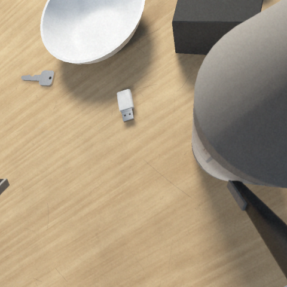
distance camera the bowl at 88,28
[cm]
22.4
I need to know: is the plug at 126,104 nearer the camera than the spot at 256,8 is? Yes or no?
No.
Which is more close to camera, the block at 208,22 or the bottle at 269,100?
bottle
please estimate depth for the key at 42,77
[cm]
23.0
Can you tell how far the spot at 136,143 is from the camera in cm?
18.8
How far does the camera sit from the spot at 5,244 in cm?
20.4
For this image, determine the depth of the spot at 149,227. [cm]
17.0
